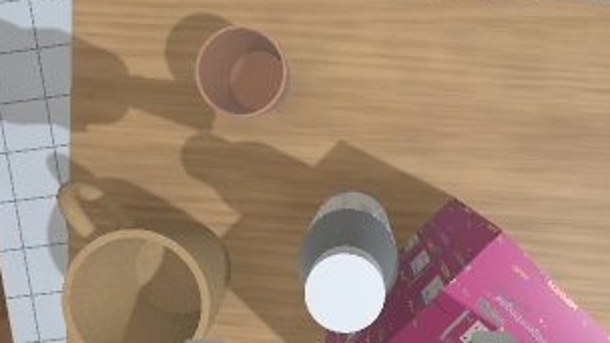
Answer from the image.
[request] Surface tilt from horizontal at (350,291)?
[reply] 0°
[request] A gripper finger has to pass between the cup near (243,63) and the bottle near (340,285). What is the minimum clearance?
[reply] 61mm
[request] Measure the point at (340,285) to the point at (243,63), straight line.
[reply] 180mm
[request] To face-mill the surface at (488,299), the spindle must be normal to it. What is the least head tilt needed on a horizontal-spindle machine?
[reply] 90°
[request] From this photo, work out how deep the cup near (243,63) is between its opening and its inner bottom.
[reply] 47mm
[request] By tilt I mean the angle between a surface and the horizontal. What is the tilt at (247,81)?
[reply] 0°
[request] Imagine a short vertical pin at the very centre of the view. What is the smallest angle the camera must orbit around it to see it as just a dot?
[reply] 8°
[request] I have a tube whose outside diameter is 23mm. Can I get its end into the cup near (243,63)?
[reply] yes
